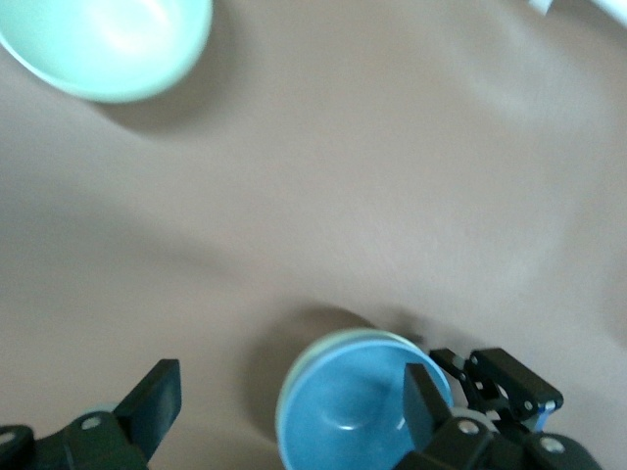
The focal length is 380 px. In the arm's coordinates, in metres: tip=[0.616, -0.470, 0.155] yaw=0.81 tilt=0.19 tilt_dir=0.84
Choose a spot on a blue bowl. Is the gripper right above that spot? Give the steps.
Blue bowl: at (340, 421)
Where the gripper would land: (268, 298)
Error right in the picture ≈ 0.056 m
Error up in the picture ≈ -0.104 m
Picture right, in the arm's axes = (cos(yaw), sin(yaw)) = (cos(0.81), sin(0.81)) = (0.689, 0.724)
Picture up, in the arm's axes = (-sin(yaw), cos(yaw)) = (-0.724, 0.689)
Move = error right * picture right + error up * picture up = 0.056 * (0.689, 0.724) + (-0.104) * (-0.724, 0.689) = (0.114, -0.031) m
Target = tip + move = (0.616, -0.470) + (0.114, -0.031) = (0.730, -0.501) m
Distance to move = sqrt(0.114^2 + (-0.031)^2) = 0.118 m
Lined up (within 0.02 m)? 0.118 >= 0.02, so no
